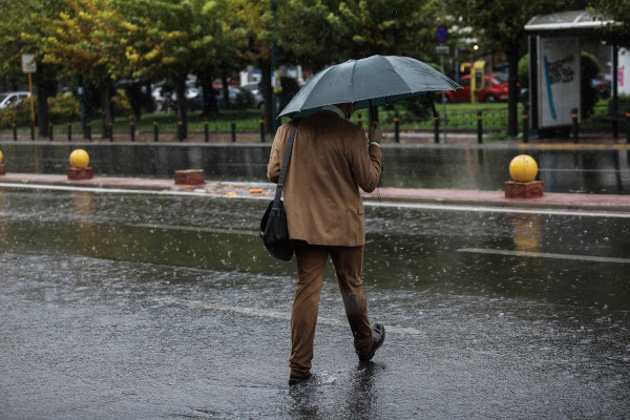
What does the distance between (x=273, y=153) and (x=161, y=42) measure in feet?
99.8

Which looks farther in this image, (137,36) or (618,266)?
(137,36)

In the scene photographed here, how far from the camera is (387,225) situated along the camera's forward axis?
11.9m

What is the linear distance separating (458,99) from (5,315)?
42642 millimetres

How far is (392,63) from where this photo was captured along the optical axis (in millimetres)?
5680

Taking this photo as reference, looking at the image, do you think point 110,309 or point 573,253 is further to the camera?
point 573,253

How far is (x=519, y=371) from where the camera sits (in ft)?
18.7

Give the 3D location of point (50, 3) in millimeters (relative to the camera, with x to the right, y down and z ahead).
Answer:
(-10908, -8523, 39875)

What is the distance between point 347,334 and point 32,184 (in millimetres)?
13335

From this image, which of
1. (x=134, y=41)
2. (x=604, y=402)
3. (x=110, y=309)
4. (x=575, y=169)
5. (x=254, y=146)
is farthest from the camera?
(x=134, y=41)

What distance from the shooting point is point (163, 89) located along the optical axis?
48000 mm

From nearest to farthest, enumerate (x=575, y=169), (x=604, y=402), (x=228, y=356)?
(x=604, y=402), (x=228, y=356), (x=575, y=169)

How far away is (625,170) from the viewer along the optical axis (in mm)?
18250

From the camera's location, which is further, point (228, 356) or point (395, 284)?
point (395, 284)

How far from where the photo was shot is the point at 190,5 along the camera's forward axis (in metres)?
33.9

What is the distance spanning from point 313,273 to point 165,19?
30480mm

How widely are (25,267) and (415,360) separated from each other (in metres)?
5.11

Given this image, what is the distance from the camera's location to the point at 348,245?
558cm

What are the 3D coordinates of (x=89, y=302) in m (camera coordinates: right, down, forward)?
(-1.85, 0.76, 7.93)

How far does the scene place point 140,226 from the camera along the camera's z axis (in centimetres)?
1246

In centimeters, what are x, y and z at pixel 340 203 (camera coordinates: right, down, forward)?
(15, -4, 561)

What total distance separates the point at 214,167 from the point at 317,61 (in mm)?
17021

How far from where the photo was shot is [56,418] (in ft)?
16.8
